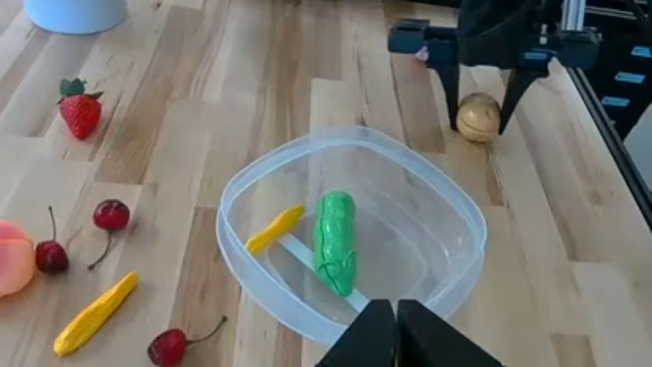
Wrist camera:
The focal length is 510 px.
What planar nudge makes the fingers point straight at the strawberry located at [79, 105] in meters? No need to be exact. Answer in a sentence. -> Shift 0.24 m left and 0.01 m up.
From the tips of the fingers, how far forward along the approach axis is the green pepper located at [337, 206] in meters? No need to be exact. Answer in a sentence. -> That'd be 0.28 m.
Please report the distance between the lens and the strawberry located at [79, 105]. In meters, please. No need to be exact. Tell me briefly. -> Looks like 0.42 m.
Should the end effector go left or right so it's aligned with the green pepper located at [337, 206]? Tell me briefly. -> Hmm, left.
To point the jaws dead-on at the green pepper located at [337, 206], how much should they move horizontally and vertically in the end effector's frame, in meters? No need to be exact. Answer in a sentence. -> Go 0.03 m left and 0.06 m down.
